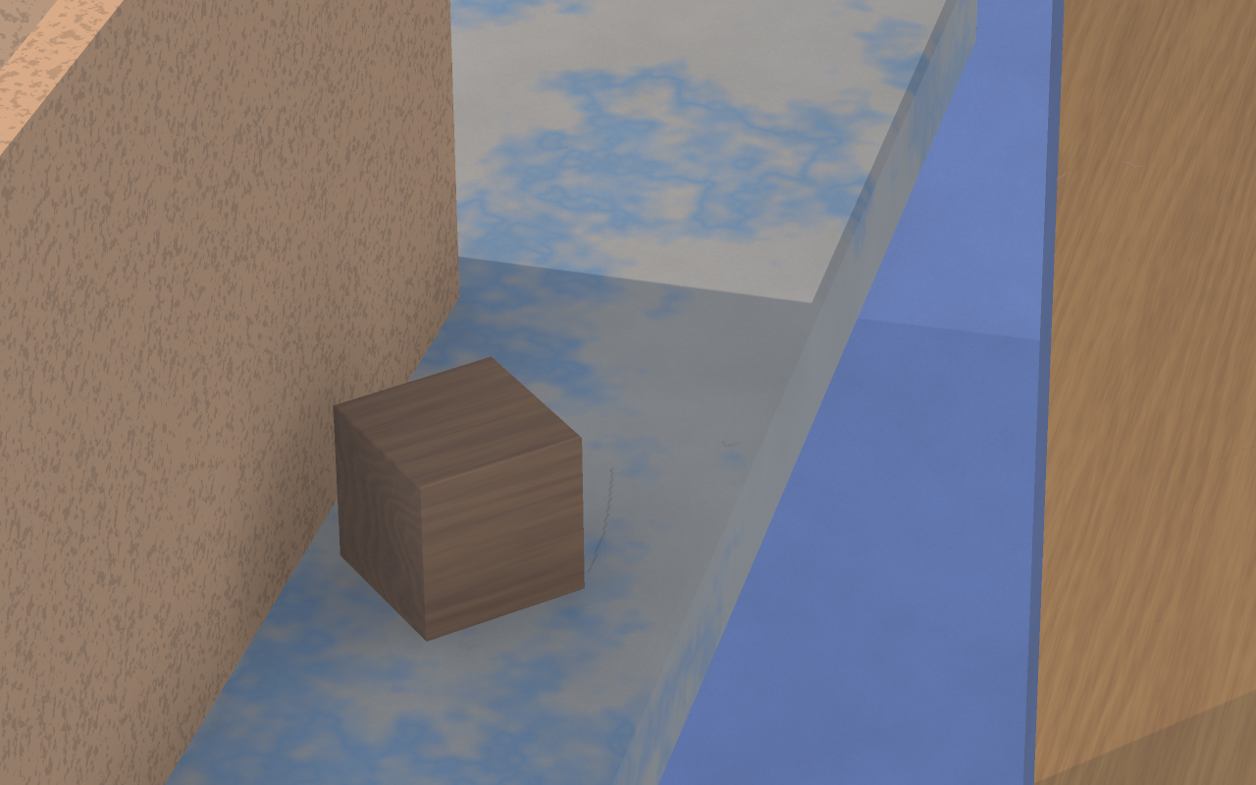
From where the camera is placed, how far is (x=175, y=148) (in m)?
0.957

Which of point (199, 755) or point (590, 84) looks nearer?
point (199, 755)

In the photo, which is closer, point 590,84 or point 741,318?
point 741,318

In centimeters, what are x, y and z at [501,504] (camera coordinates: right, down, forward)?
(-2.6, 2.3, 103.6)

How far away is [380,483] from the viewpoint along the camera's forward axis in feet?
3.413

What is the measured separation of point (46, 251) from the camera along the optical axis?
0.897 metres

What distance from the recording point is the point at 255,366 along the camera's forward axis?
3.353ft

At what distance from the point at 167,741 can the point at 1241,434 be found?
152.2 centimetres

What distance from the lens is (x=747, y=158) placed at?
1217 millimetres

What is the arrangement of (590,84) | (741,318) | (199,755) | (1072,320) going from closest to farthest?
(199,755) → (741,318) → (590,84) → (1072,320)

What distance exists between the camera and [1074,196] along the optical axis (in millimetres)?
2673

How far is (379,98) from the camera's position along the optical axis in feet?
3.544

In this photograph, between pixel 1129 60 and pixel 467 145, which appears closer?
pixel 467 145

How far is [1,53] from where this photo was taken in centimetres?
114.8

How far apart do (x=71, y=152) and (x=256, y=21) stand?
10.0cm

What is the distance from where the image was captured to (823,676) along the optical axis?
152.0 cm

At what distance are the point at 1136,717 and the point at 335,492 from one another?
4.006ft

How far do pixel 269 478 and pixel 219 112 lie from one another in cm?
9.5

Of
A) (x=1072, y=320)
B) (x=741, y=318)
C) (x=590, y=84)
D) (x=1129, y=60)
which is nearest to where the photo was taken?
(x=741, y=318)

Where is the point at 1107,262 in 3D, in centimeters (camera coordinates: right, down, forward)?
(24.7, -6.7, 261.3)

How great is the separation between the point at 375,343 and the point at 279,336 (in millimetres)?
69

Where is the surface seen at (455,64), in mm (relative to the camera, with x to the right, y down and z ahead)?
(-43, -82, 1260)

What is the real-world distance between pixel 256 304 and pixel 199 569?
2.17 inches
